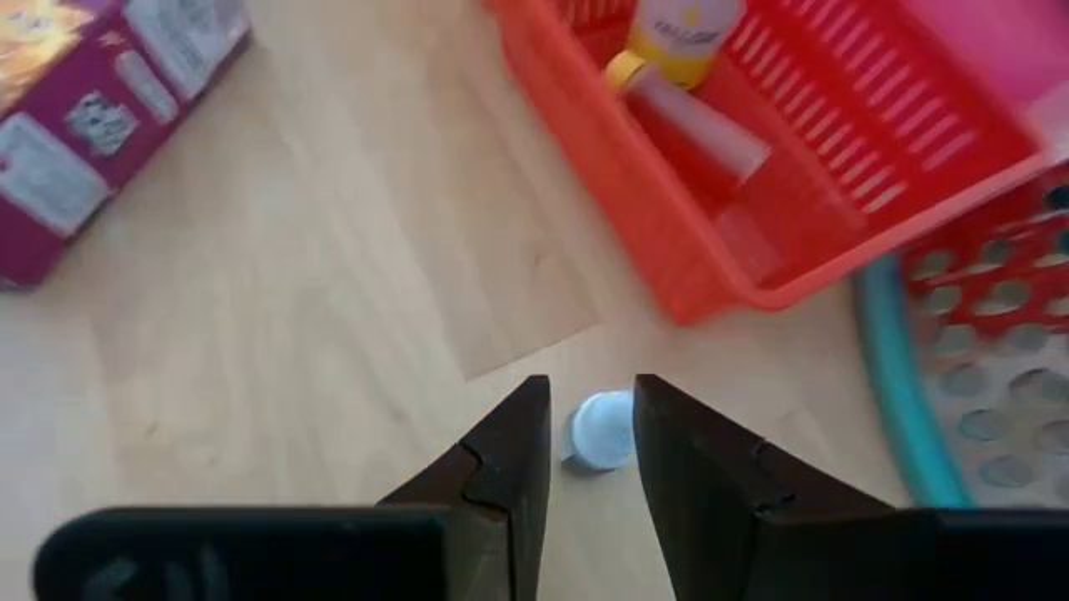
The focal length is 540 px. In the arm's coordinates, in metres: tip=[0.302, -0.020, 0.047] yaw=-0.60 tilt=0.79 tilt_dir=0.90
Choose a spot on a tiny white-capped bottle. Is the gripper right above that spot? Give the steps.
Tiny white-capped bottle: at (600, 433)
Going straight down, the gripper lands at: (567, 428)
Error right in the picture ≈ 0.008 m
Error up in the picture ≈ -0.002 m
Picture right, in the arm's axes = (cos(yaw), sin(yaw)) = (cos(-0.60), sin(-0.60)) = (0.825, -0.565)
Picture up, in the arm's axes = (-sin(yaw), cos(yaw)) = (0.565, 0.825)
Move = error right * picture right + error up * picture up = 0.008 * (0.825, -0.565) + (-0.002) * (0.565, 0.825) = (0.005, -0.006) m
Target = tip + move = (0.302, -0.020) + (0.005, -0.006) = (0.307, -0.026) m
Distance to move = sqrt(0.005^2 + (-0.006)^2) = 0.008 m
Lined up (within 0.02 m)? 0.008 < 0.02, so yes
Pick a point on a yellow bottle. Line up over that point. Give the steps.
Yellow bottle: at (677, 35)
Going straight down, the gripper lands at: (567, 428)
Error right in the picture ≈ 0.038 m
Error up in the picture ≈ 0.130 m
Picture right, in the arm's axes = (cos(yaw), sin(yaw)) = (cos(-0.60), sin(-0.60)) = (0.825, -0.565)
Picture up, in the arm's axes = (-sin(yaw), cos(yaw)) = (0.565, 0.825)
Move = error right * picture right + error up * picture up = 0.038 * (0.825, -0.565) + 0.130 * (0.565, 0.825) = (0.105, 0.086) m
Target = tip + move = (0.302, -0.020) + (0.105, 0.086) = (0.407, 0.066) m
Distance to move = sqrt(0.105^2 + 0.086^2) = 0.136 m
Lined up before the move (within 0.02 m)? 0.136 >= 0.02, so no
